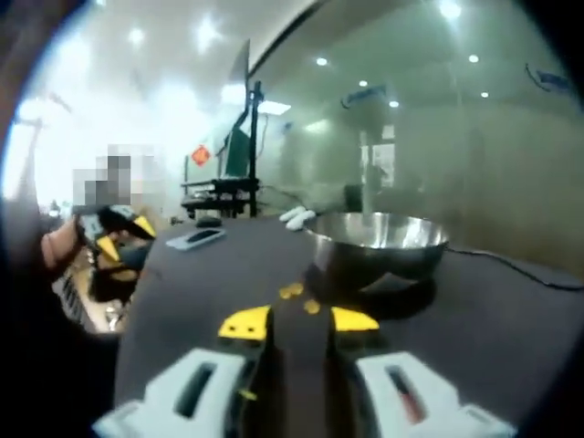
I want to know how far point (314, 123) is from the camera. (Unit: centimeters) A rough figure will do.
Depth: 92 centimeters.
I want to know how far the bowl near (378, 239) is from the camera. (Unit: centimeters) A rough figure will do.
Depth: 29 centimeters.
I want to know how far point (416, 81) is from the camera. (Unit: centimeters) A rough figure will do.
Depth: 42 centimeters.
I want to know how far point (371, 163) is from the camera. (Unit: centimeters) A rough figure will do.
Depth: 67 centimeters.
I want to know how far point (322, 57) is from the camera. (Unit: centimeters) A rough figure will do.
Depth: 76 centimeters.
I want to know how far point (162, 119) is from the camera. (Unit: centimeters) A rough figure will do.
Depth: 231 centimeters.
